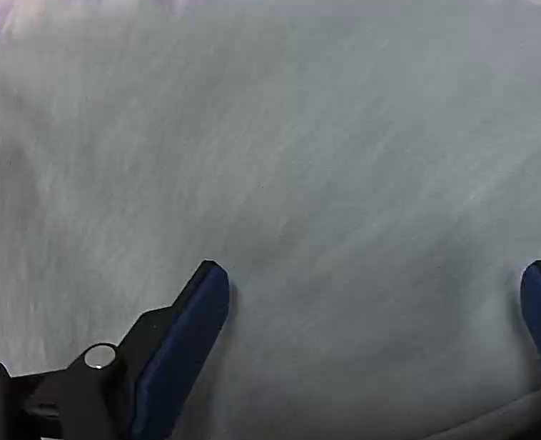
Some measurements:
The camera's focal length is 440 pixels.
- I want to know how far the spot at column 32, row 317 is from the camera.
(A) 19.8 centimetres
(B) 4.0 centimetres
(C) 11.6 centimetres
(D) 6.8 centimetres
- (C)
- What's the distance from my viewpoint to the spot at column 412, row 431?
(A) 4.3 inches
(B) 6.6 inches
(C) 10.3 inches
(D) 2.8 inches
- (A)
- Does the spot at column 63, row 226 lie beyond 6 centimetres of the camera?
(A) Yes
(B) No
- (A)
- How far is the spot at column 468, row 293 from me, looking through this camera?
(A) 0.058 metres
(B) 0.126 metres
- (B)
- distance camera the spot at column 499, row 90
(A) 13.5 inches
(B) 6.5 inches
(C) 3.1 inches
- (B)
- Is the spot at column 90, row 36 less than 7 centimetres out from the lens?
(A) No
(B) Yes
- (A)
